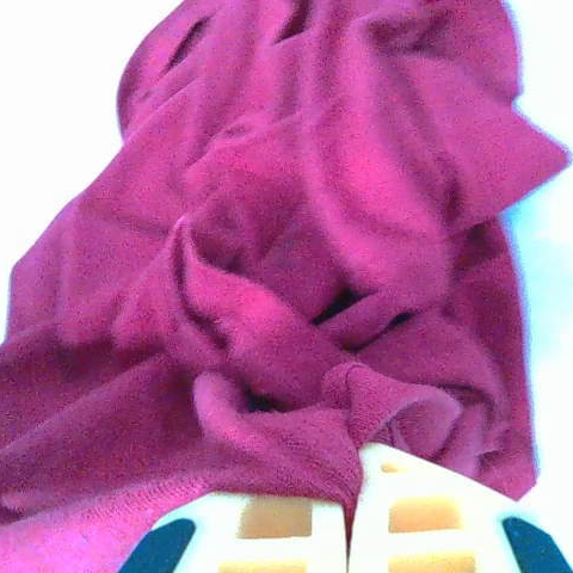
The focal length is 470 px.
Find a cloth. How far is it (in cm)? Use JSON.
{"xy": [290, 221], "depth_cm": 23.4}
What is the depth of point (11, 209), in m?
0.338
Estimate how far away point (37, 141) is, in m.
0.351
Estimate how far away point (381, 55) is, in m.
0.224
